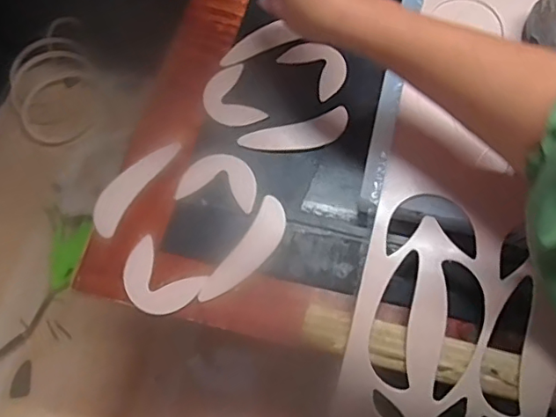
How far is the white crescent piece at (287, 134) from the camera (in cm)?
49.1
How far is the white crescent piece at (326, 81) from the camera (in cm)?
52.8
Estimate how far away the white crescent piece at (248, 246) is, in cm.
44.8
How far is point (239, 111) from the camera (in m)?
0.505
